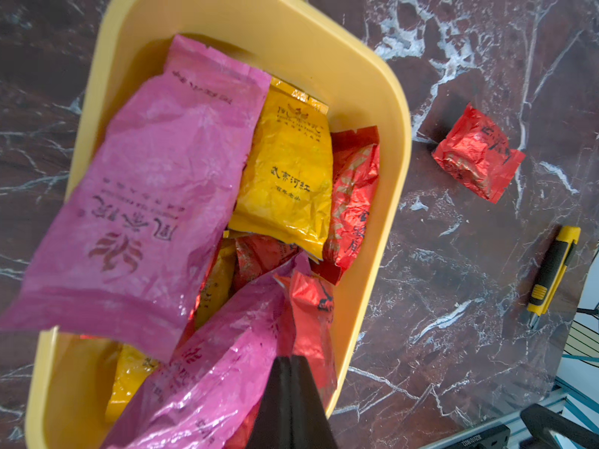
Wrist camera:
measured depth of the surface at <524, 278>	38.7 cm
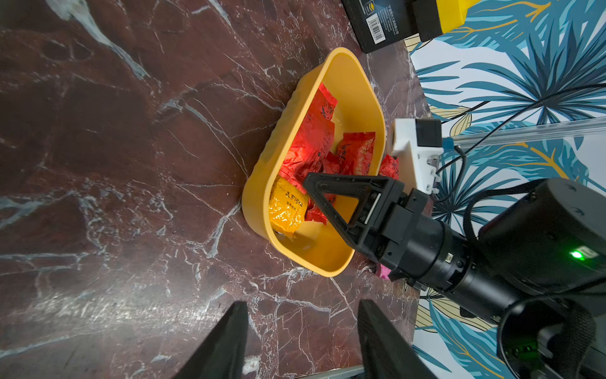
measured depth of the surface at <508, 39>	50.8 cm
